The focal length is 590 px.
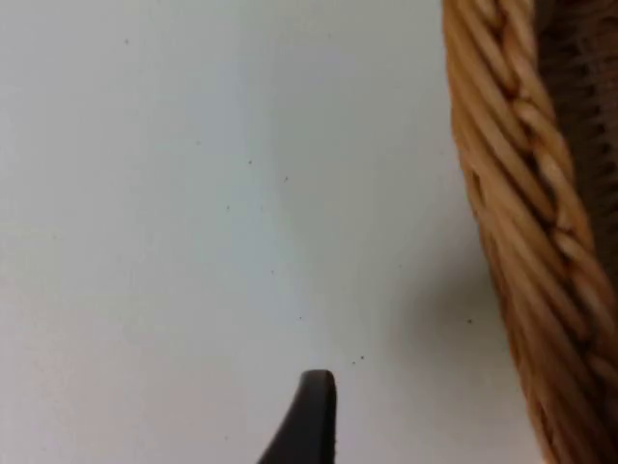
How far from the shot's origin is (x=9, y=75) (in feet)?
0.500

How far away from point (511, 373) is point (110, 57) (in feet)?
0.459

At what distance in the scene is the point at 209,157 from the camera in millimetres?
159

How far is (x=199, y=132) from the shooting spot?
0.159 metres

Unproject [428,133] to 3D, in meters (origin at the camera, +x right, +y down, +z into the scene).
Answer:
(0.033, -0.031, 0.170)

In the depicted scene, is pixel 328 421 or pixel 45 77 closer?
pixel 328 421

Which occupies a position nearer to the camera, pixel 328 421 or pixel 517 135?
pixel 328 421

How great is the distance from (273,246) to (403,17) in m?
0.075

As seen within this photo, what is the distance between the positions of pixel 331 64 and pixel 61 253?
0.088 metres

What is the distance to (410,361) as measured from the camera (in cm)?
16.6

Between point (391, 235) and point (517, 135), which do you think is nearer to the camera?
point (517, 135)

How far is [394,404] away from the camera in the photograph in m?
0.164

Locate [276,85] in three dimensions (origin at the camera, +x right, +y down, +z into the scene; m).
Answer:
(-0.010, -0.043, 0.163)

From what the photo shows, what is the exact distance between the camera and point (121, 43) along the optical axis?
0.157 meters

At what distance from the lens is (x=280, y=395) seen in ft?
0.522

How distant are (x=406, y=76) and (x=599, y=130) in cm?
5.5

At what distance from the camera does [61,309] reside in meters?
0.151
